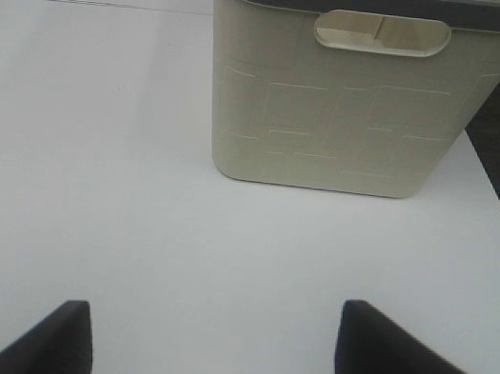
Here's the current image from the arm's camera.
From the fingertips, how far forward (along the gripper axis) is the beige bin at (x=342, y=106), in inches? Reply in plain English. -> In the pointing direction, the distance still to close between the jaws and the beige bin is 10.9 inches.
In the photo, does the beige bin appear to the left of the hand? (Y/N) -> N.
